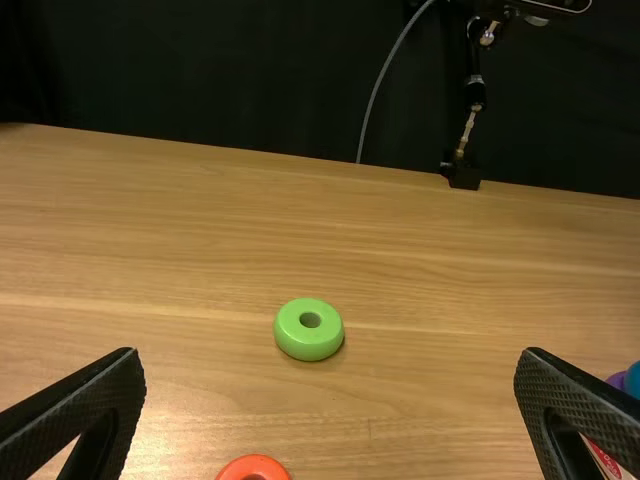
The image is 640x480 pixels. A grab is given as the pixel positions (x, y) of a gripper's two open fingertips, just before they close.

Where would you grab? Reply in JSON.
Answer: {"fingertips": [[259, 326], [355, 344]]}

